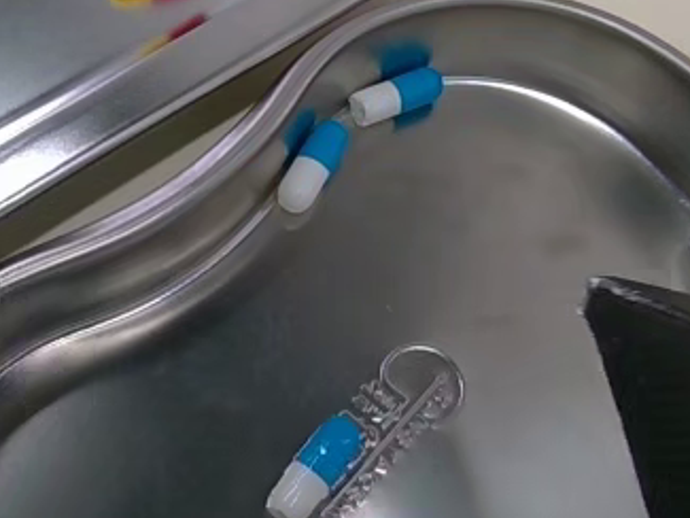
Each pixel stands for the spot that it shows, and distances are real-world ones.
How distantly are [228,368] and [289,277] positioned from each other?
0.02 meters

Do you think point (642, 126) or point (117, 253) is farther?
point (642, 126)

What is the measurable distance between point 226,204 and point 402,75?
0.05 meters

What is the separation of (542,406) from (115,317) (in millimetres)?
79

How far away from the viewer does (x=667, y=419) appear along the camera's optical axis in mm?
90

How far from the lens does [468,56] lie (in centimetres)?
17.5

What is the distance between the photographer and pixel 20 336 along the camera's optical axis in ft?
0.45

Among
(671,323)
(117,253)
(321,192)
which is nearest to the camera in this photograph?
(671,323)

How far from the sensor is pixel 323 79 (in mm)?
156

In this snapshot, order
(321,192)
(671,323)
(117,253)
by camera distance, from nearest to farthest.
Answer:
1. (671,323)
2. (117,253)
3. (321,192)

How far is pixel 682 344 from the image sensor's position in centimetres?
8.7

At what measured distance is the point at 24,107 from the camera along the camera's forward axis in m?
0.17

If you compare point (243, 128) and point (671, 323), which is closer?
point (671, 323)

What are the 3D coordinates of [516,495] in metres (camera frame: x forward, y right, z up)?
(0.151, 0.029, -0.041)

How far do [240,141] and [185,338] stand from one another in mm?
37

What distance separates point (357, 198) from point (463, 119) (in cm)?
3.0

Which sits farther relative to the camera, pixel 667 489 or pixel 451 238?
pixel 451 238

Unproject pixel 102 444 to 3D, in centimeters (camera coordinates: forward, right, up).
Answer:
(13.9, -4.2, -3.2)

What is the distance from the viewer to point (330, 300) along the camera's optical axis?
15.7cm

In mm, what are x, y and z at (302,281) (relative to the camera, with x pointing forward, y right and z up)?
(158, -8, -4)

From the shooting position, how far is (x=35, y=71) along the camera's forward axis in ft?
0.56

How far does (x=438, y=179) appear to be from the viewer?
6.77 inches

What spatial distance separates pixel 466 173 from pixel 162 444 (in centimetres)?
8.1
